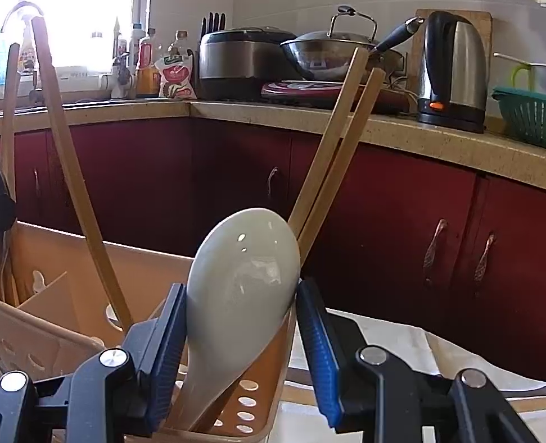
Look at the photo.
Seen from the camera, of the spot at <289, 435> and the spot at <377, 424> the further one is the spot at <289, 435>.
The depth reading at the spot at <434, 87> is 549 millimeters.
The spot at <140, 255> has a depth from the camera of 150 millimeters.
